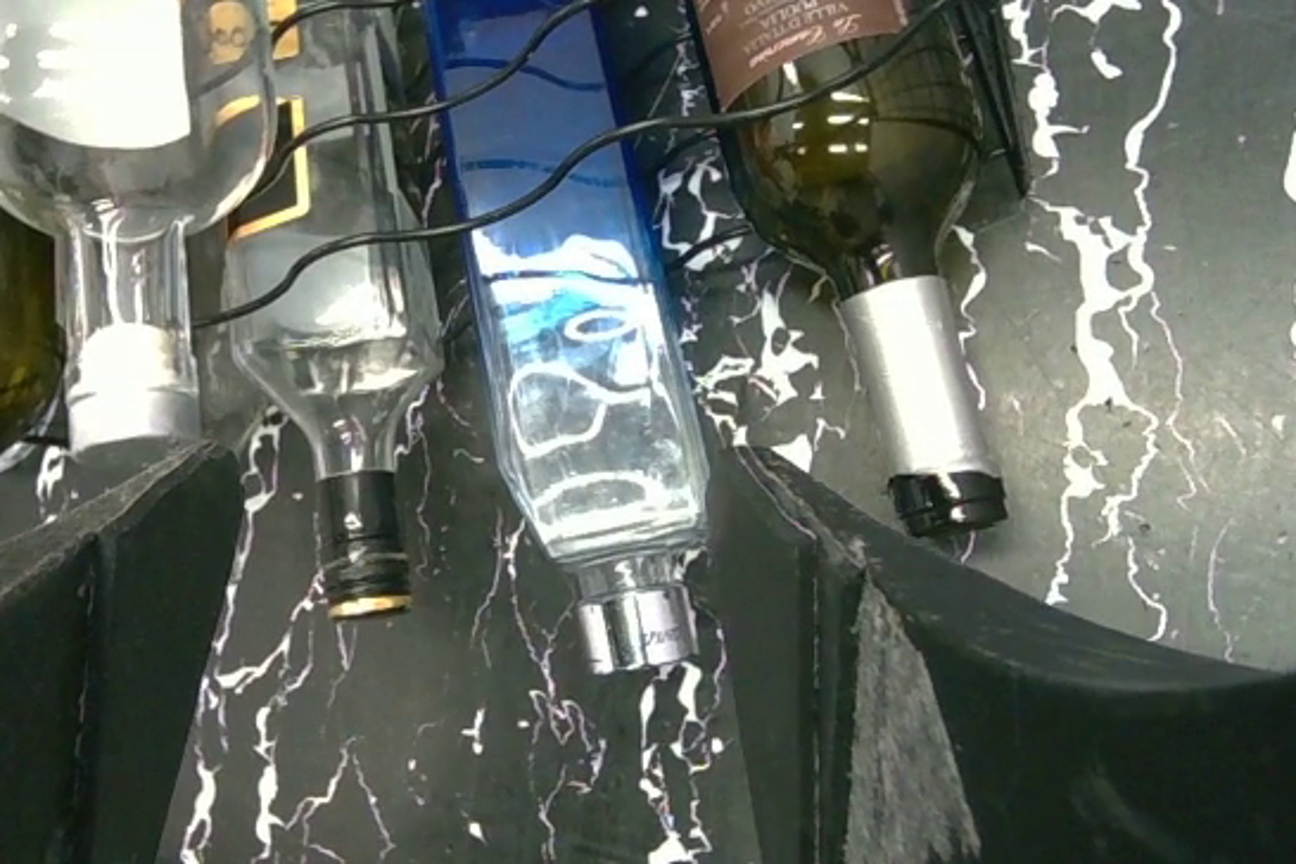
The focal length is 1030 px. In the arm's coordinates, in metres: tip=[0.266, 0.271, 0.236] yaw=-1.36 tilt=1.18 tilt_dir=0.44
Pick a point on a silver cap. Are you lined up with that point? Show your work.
Silver cap: at (634, 623)
Going straight down, the gripper lands at: (822, 541)
Gap right in the picture ≈ -0.040 m
Gap up in the picture ≈ -0.025 m
Picture right, in the arm's axes = (cos(yaw), sin(yaw)) = (cos(-1.36), sin(-1.36)) = (0.209, -0.978)
Picture up, in the arm's axes = (-sin(yaw), cos(yaw)) = (0.978, 0.209)
Move = gap right × picture right + gap up × picture up = -0.040 × (0.209, -0.978) + (-0.025) × (0.978, 0.209) = (-0.033, 0.034) m
Goal = tip + move = (0.266, 0.271) + (-0.033, 0.034) = (0.233, 0.305) m
Length of the move = √((-0.033)² + 0.034²) = 0.047 m
Lined up (within 0.02 m)? 0.047 ≥ 0.02, so no
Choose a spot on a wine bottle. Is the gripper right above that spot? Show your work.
Wine bottle: at (340, 342)
Going straight down, the gripper lands at: (822, 541)
Gap right in the picture ≈ -0.143 m
Gap up in the picture ≈ 0.069 m
Picture right, in the arm's axes = (cos(yaw), sin(yaw)) = (cos(-1.36), sin(-1.36)) = (0.209, -0.978)
Picture up, in the arm's axes = (-sin(yaw), cos(yaw)) = (0.978, 0.209)
Move = gap right × picture right + gap up × picture up = -0.143 × (0.209, -0.978) + 0.069 × (0.978, 0.209) = (0.038, 0.154) m
Goal = tip + move = (0.266, 0.271) + (0.038, 0.154) = (0.304, 0.425) m
Length of the move = √(0.038² + 0.154²) = 0.159 m
Lined up (within 0.02 m)? 0.159 ≥ 0.02, so no
